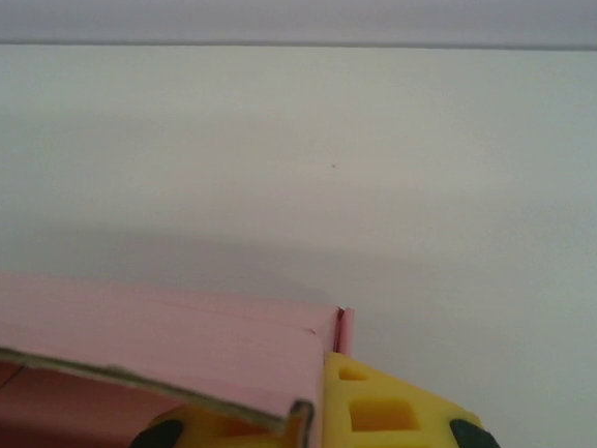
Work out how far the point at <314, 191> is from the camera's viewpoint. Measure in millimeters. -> 259 millimeters
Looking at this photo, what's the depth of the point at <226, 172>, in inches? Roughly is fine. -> 11 inches
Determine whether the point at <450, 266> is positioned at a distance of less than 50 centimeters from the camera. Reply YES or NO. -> YES
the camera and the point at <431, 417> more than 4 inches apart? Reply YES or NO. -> NO
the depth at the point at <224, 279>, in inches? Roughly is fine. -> 9 inches
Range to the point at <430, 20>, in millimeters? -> 398 millimeters
